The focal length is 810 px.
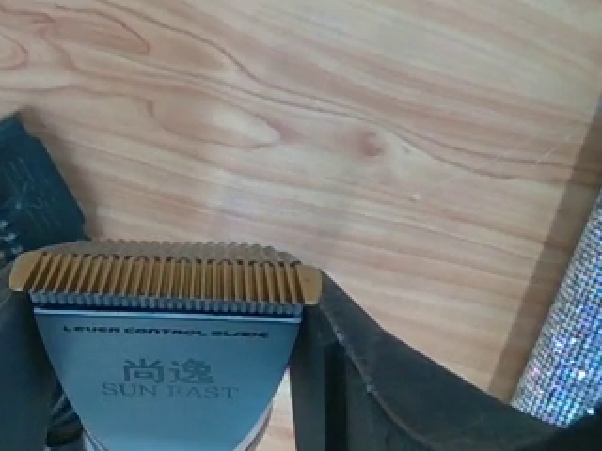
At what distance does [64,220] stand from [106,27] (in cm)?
6.2

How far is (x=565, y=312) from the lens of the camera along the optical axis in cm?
28.6

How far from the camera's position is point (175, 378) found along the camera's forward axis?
0.435ft

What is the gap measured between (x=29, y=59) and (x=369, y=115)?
0.365 ft

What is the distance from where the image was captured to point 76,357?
12.9 cm

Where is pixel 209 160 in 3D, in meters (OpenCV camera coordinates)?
(-0.030, -0.021, 0.262)

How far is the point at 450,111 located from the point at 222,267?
16.5 cm

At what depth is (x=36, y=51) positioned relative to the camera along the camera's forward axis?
23.8 cm

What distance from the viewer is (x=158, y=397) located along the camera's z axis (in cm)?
13.5

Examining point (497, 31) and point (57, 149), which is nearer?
point (57, 149)

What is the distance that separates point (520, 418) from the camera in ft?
0.264

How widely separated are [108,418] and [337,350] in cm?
5.6

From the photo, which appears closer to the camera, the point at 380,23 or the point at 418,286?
the point at 380,23

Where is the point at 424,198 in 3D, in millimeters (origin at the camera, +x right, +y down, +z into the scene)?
(41, -10, 284)

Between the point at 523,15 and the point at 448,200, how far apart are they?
0.066 meters

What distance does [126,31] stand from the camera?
24.2 cm

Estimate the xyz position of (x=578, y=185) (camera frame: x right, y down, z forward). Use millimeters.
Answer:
(96, -15, 297)

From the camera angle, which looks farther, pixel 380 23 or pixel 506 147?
pixel 506 147

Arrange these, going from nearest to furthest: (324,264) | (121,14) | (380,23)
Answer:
(121,14)
(380,23)
(324,264)

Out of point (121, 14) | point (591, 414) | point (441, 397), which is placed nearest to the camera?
point (591, 414)

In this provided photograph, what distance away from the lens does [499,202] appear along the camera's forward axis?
0.957 ft

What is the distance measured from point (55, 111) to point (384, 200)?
0.374ft

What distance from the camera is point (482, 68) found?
275 mm
